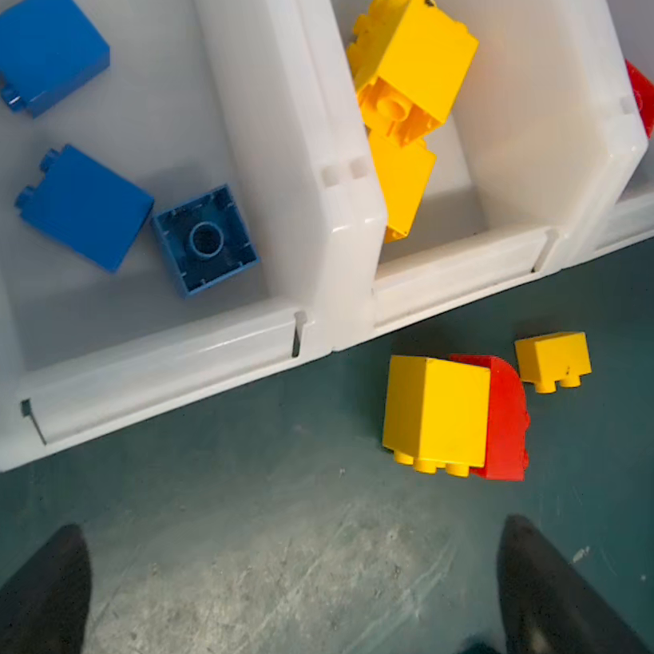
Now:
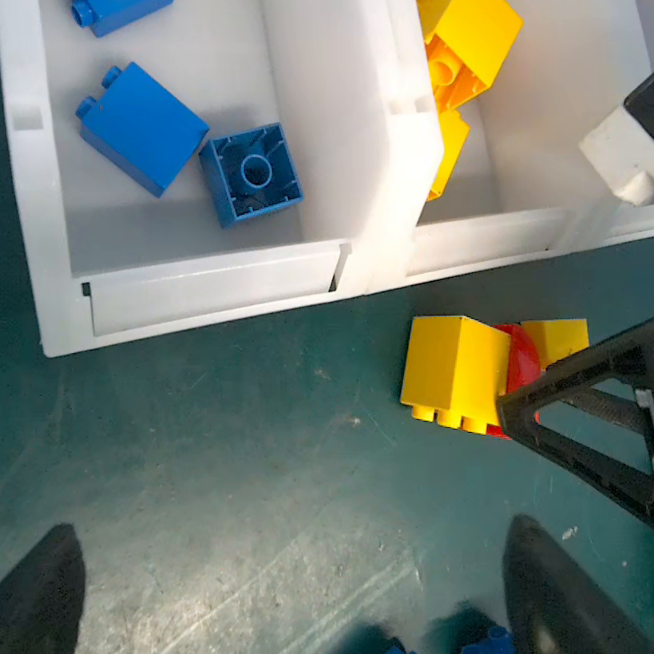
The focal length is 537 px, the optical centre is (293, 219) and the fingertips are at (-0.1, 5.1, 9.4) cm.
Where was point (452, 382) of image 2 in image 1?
[420, 433]
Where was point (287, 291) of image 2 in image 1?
[248, 363]
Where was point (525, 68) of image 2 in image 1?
[494, 79]
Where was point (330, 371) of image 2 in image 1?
[310, 425]
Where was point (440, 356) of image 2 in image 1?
[411, 404]
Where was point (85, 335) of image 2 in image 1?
[36, 446]
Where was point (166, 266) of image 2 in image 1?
[111, 366]
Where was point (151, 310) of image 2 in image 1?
[104, 408]
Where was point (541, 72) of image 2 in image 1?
[510, 83]
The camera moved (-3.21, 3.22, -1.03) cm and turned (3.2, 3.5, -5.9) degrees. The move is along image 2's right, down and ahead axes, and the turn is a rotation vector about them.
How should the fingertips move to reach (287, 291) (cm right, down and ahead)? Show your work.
Match in image 1: (248, 363)
Lens distortion: small
Corrected for the turn = (248, 363) rotated by (-3.2, -3.5, 5.9) degrees = (197, 390)
Parallax in y = 390 - 291 = 99 px
Pixels from centre = 390 - 219 = 171 px
Depth = (focal length * move down - pixels from centre * move ahead) / parallax = (537 * 3.22 - 171 * (-1.03)) / 99 = (1729.14 - (-176.13)) / 99 = 1905.27 / 99 = 19.2 cm
Right of the camera ≈ -0.2 cm
Down from the camera ≈ 2.4 cm
From the fingertips = (right, down, depth) - fingertips = (-0.2, 2.4, 19.2) - (-0.1, 5.1, 9.4) = (-0.1, -2.7, 9.8) cm
If I closed now, would that point be between the fingertips? no
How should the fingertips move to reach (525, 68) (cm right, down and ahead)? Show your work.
Match in image 1: (494, 79)
Lens distortion: small
Corrected for the turn = (494, 79) rotated by (-3.2, -3.5, 5.9) degrees = (467, 132)
Parallax in y = 132 - 68 = 64 px
Pixels from centre = 132 - 219 = -87 px
Depth = (focal length * move down - pixels from centre * move ahead) / parallax = (537 * 3.22 - (-87) * (-1.03)) / 64 = (1729.14 - 89.61) / 64 = 1639.53 / 64 = 25.6 cm
Right of the camera ≈ 11.1 cm
Down from the camera ≈ -6.8 cm
From the fingertips = (right, down, depth) - fingertips = (11.1, -6.8, 25.6) - (-0.1, 5.1, 9.4) = (11.2, -11.9, 16.2) cm
If I closed now, would that point be between the fingertips? no
